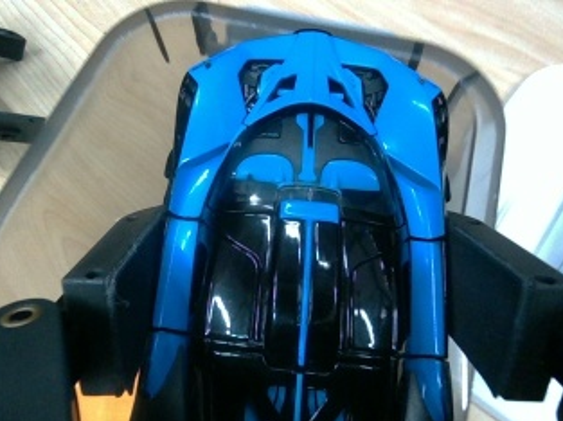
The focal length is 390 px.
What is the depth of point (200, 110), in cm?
8.7
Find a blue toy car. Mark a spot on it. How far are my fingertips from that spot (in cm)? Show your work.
Where the fingertips would meet: at (287, 238), depth ≈ 11.2 cm
Blue toy car: at (297, 337), depth ≈ 7.5 cm
Ahead = object depth - fingertip depth = 7.5 - 11.2 = -3.7 cm
Right of the fingertips ≈ -0.1 cm
Down from the fingertips ≈ 1.7 cm
Total distance = sqrt(ahead^2 + right^2 + down^2) = sqrt((-3.7)^2 + (-0.1)^2 + 1.7^2) = 4.1 cm
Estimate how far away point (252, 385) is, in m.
0.076
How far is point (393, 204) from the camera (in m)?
0.083
